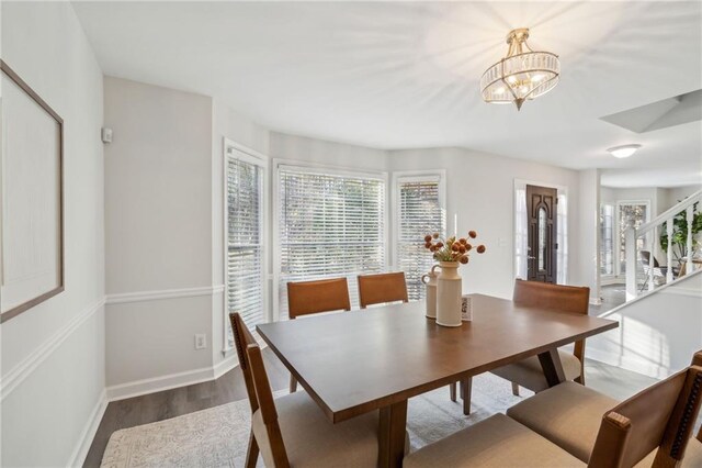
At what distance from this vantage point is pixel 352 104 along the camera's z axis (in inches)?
112

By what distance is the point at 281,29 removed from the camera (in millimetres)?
1782

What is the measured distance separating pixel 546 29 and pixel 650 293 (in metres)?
2.66

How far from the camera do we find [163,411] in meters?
2.24

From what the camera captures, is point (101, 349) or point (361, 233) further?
point (361, 233)

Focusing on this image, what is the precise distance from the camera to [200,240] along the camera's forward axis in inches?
104

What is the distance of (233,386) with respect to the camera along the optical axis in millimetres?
2605

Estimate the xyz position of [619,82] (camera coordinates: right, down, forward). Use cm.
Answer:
(202, -114, 238)

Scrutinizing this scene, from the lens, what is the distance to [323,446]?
46.3 inches

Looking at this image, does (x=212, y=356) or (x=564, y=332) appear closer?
(x=564, y=332)

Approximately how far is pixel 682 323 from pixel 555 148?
8.21ft

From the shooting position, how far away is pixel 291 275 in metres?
3.69

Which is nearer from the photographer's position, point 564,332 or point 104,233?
point 564,332

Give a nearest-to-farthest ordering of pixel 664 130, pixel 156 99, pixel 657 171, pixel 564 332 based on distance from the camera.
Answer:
pixel 564 332 → pixel 156 99 → pixel 664 130 → pixel 657 171

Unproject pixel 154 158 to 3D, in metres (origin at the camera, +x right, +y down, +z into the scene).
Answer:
(-1.55, -0.59, 2.48)

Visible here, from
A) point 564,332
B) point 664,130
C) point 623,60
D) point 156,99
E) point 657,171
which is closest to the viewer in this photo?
point 564,332

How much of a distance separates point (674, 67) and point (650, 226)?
1706 millimetres

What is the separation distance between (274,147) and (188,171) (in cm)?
120

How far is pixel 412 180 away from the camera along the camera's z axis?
4.32 meters

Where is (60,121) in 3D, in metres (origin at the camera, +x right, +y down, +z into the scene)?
(-1.38, -0.53, 1.50)

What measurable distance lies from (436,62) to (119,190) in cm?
246

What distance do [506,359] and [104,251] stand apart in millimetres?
2681

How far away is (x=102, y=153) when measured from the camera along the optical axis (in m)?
2.31
